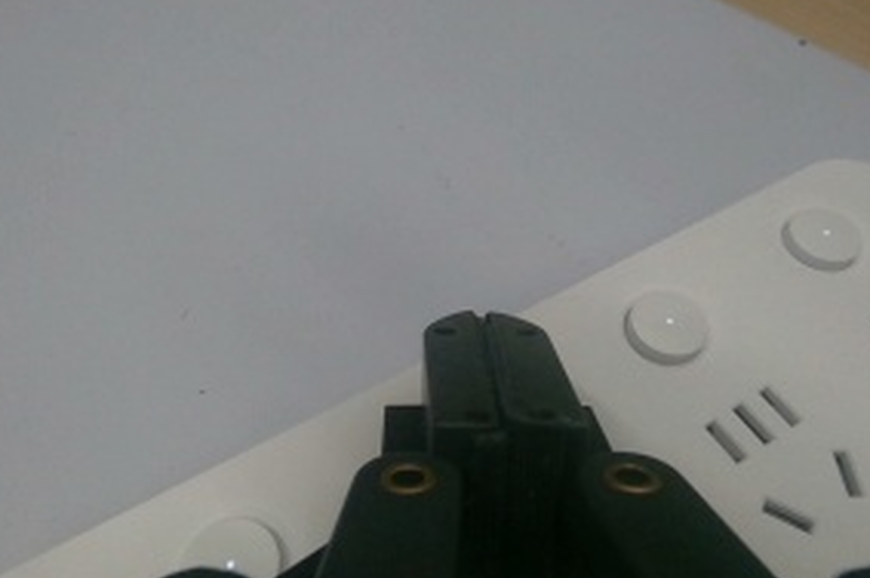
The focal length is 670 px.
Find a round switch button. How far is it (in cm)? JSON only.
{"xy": [668, 327], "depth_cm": 12.3}
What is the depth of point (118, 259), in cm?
17.4
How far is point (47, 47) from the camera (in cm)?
22.3
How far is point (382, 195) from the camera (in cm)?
18.8
